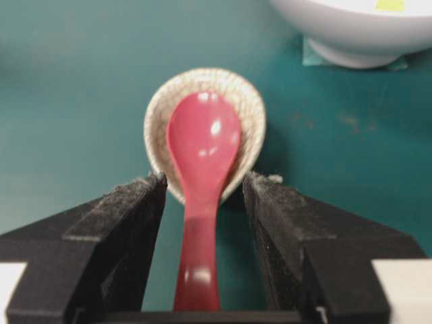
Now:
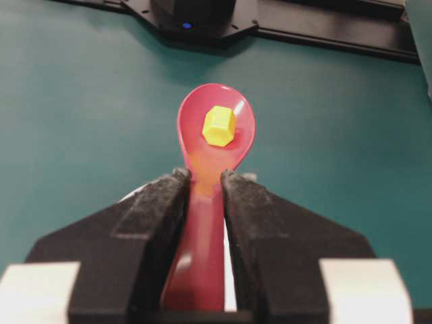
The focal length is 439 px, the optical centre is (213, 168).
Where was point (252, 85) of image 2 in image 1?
out of view
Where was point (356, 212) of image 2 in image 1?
out of view
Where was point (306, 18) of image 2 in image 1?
out of view
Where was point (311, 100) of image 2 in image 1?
out of view
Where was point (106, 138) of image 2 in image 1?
out of view
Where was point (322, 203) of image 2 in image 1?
out of view
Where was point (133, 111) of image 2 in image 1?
out of view
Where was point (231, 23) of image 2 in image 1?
out of view
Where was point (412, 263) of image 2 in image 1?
out of view
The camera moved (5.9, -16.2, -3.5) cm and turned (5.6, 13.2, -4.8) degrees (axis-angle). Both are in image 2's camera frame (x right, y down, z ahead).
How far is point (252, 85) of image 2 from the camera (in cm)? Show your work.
In image 1: out of view, so can't triangulate
Estimated depth ≈ 57.8 cm
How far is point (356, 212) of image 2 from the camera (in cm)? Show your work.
In image 1: out of view, so can't triangulate
Estimated depth ≈ 46.1 cm
